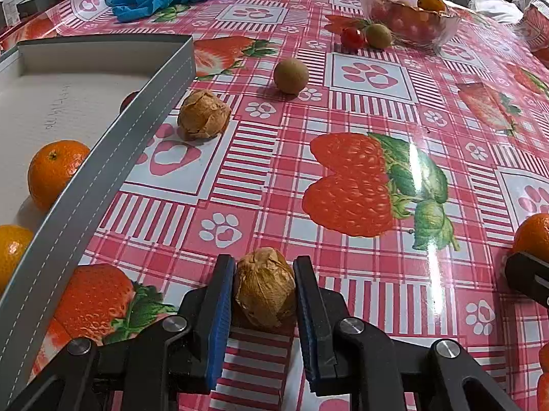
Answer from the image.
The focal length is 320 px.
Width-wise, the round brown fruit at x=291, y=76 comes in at 2.4 centimeters.
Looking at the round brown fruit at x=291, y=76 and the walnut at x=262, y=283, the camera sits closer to the walnut.
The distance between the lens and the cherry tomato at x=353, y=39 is 26.7 centimeters.
